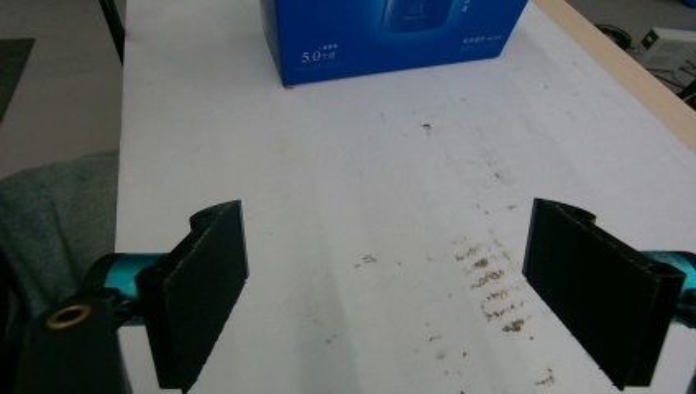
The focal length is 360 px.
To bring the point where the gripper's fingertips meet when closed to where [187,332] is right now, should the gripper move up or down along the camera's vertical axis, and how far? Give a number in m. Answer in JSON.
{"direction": "down", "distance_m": 0.020}

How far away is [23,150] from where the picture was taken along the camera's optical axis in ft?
3.732

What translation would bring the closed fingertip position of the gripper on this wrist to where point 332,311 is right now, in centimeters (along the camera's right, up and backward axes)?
(-1.8, -6.7, -11.6)

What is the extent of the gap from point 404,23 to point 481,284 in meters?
0.237

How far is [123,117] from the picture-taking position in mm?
307

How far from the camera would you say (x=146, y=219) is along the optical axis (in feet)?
0.833

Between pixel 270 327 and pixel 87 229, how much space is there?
27.7cm

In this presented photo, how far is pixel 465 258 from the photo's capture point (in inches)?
10.09

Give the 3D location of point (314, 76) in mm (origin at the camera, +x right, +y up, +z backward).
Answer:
(-32, 115, -342)

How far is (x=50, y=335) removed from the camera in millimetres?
55

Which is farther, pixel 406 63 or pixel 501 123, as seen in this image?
pixel 406 63

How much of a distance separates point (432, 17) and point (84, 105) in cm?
138.7

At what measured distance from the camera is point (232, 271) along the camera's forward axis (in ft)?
0.302

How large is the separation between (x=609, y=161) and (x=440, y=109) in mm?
160

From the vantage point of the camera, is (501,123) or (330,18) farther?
(501,123)

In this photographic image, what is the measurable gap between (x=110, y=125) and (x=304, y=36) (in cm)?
120.6

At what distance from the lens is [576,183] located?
1.001 feet

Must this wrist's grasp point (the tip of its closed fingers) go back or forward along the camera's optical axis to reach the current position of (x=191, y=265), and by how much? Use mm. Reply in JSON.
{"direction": "back", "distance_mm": 40}

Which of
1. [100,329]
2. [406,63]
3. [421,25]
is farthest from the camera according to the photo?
[406,63]

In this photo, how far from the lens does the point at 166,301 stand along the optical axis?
6.4cm

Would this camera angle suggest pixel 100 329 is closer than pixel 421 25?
Yes

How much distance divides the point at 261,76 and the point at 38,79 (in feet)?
4.824

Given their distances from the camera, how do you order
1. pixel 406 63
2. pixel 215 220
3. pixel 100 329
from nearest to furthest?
pixel 100 329
pixel 215 220
pixel 406 63

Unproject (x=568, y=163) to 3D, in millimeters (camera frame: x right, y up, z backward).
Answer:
(198, 30, -317)

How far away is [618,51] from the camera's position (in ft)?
1.468

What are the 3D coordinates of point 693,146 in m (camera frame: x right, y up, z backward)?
(0.348, 0.050, -0.357)

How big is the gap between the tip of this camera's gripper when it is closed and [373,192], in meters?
0.170
